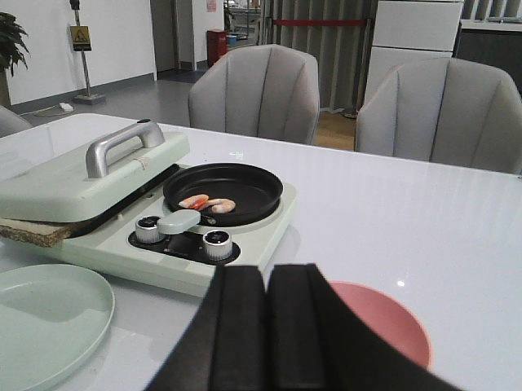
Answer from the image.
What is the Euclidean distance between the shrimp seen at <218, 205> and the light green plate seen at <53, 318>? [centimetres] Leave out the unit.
22.2
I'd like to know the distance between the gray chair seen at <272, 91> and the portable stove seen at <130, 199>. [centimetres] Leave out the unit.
96.5
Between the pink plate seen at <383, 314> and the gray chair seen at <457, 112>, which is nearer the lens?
pink plate
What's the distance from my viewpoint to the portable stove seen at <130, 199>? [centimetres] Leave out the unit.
55.3
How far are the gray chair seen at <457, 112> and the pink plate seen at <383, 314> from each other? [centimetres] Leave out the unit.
102.1
